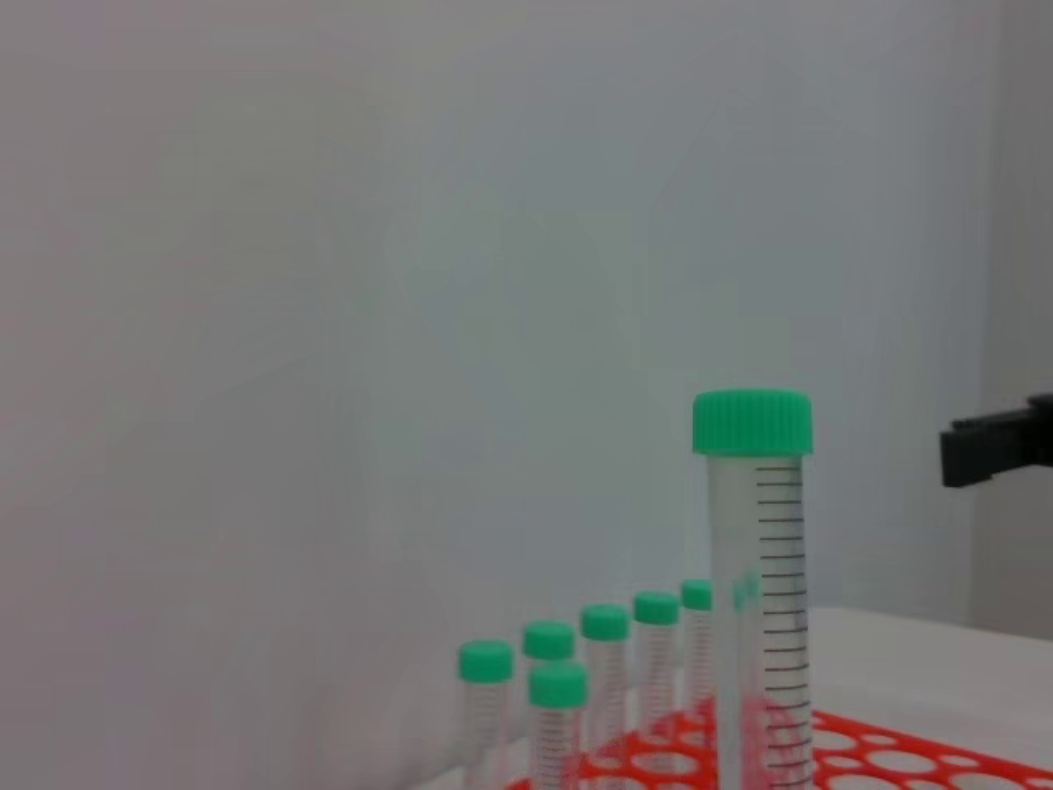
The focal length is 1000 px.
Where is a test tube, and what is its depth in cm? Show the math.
Position in the image: (484, 662)
Edge pixels: (464, 715), (507, 715)
Size in the image = 507 − 464 = 43 px
Physical size ≈ 1.6 cm
Depth = focal length × physical size ÷ size in the image = 1000 × 1.6 ÷ 43 = 37.2 cm
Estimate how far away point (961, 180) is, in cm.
104.7
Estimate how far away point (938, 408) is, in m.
1.028
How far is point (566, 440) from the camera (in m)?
0.597
